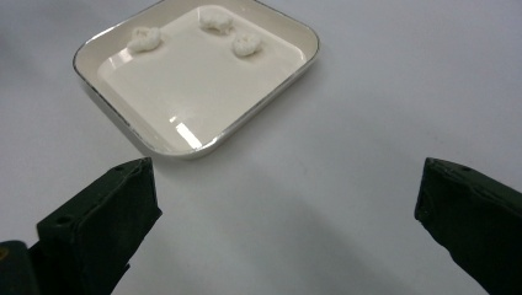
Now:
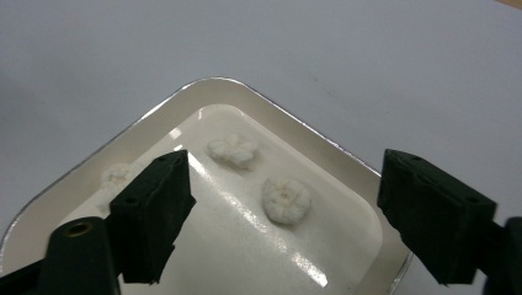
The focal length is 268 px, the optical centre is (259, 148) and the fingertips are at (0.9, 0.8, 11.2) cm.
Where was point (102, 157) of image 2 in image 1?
[131, 22]
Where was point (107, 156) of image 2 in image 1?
[135, 22]
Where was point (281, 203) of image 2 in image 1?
[242, 42]
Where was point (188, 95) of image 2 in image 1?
out of view
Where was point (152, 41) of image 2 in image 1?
out of view
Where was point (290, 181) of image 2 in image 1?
[250, 34]
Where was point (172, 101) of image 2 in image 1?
out of view
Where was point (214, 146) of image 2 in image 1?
[204, 18]
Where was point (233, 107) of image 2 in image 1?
[220, 7]
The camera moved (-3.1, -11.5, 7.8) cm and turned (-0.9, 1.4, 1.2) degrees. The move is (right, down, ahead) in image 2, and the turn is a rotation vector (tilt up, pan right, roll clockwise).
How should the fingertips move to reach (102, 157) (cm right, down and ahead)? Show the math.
Match in image 1: (131, 22)
Lens distortion: small
Without the rotation = (131, 22) rotated by (0.9, -1.4, -1.2) degrees = (119, 18)
Shift in y = 18 - 157 = -139 px
Pixels from centre = 18 - 148 = -130 px
Depth = (focal length * move down - pixels from centre * move ahead) / shift = (268 * (-11.5) - (-130) * 7.8) / (-139) = (-3082 - (-1014)) / (-139) = -2068 / (-139) = 14.9 cm
Right of the camera = (x - centre x) * depth / focal length = (102 - 259) * 14.9 / 268 = -8.7 cm
Down from the camera = (y - centre y) * depth / focal length = (157 - 148) * 14.9 / 268 = 0.5 cm
Offset = (right, down, depth) - fingertips = (-8.7, 0.5, 14.9) - (0.9, 0.8, 11.2) = (-9.6, -0.3, 3.7) cm
Between the fingers? no
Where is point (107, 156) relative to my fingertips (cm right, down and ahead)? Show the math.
Match in image 1: (135, 22)
Lens distortion: small
Without the rotation = (135, 22) rotated by (0.9, -1.4, -1.2) degrees = (123, 18)
Shift in y = 18 - 156 = -138 px
Pixels from centre = 18 - 148 = -130 px
Depth = (focal length * move down - pixels from centre * move ahead) / shift = (268 * (-11.5) - (-130) * 7.8) / (-138) = (-3082 - (-1014)) / (-138) = -2068 / (-138) = 15.0 cm
Right of the camera = (x - centre x) * depth / focal length = (107 - 259) * 15.0 / 268 = -8.5 cm
Down from the camera = (y - centre y) * depth / focal length = (156 - 148) * 15.0 / 268 = 0.4 cm
Offset = (right, down, depth) - fingertips = (-8.5, 0.4, 15.0) - (0.9, 0.8, 11.2) = (-9.4, -0.4, 3.8) cm
Between the fingers? no
